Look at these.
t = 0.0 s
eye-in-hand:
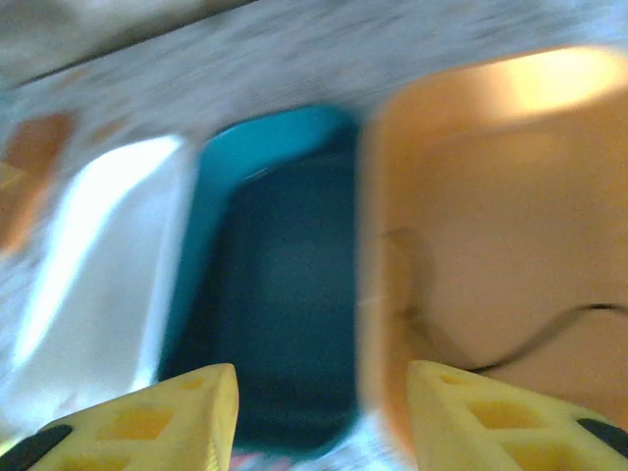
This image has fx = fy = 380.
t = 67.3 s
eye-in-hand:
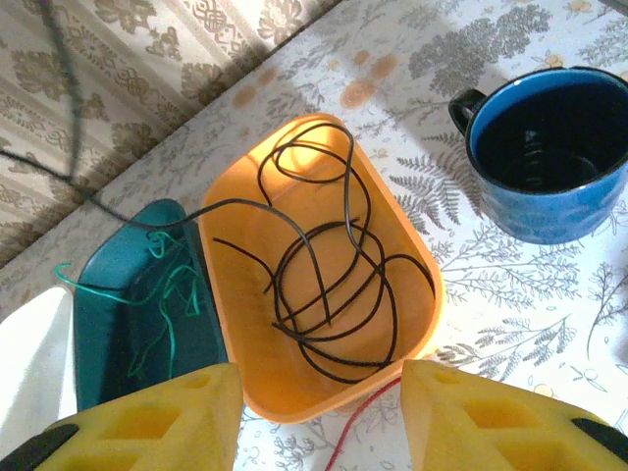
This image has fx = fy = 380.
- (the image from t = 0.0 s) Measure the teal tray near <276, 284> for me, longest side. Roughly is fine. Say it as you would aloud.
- Nine inches.
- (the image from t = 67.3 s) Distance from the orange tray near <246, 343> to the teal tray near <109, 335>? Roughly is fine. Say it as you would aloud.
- Eight inches.
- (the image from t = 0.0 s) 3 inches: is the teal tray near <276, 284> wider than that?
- Yes.
